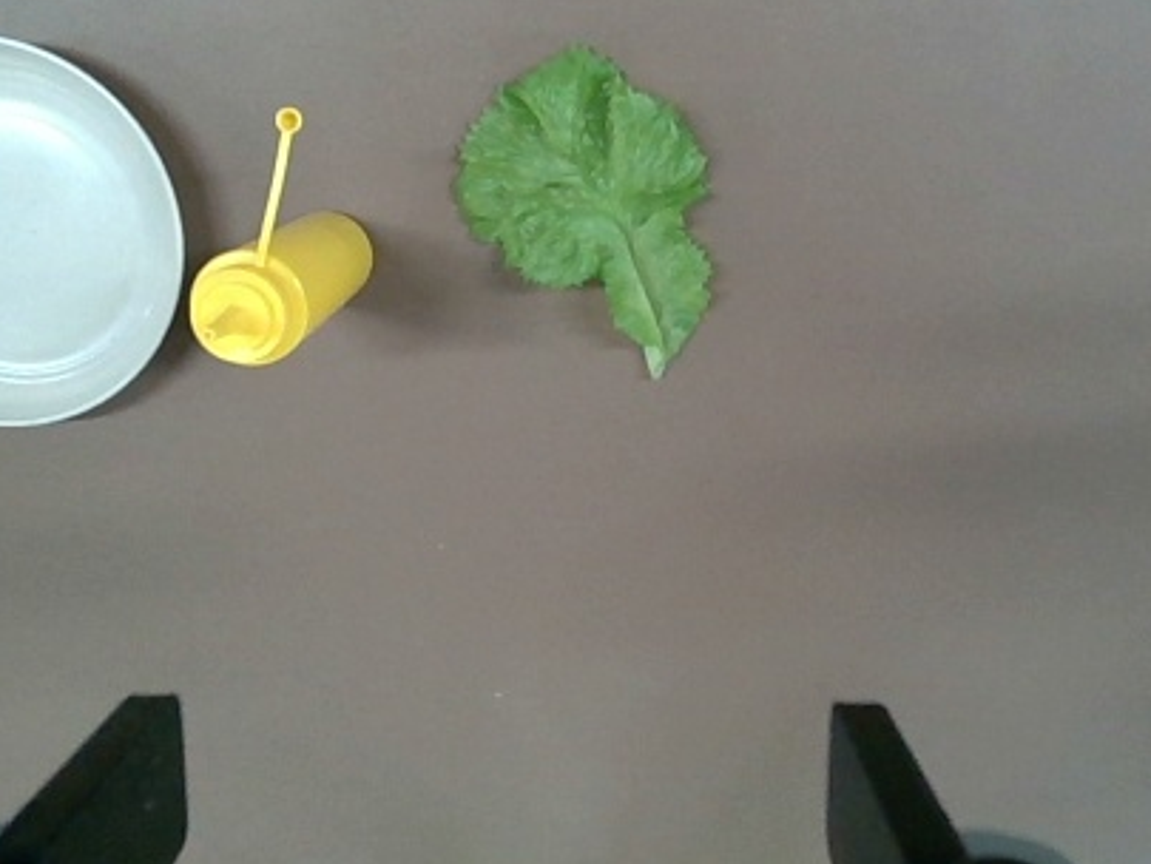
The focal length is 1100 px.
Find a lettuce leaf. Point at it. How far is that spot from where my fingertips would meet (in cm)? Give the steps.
Where the fingertips would meet: at (517, 729), depth ≈ 16.4 cm
Lettuce leaf: at (578, 180), depth ≈ 55.5 cm
Ahead = object depth - fingertip depth = 55.5 - 16.4 = 39.1 cm
Right of the fingertips ≈ 0.5 cm
Down from the fingertips ≈ -13.4 cm
Distance = √(ahead² + right² + down²) = √(39.1² + 0.5² + (-13.4)²) = 41.3 cm
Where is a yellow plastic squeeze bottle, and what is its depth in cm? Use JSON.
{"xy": [262, 294], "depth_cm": 42.7}
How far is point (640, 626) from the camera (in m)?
0.63
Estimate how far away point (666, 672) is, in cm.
63.4
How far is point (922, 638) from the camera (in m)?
0.63
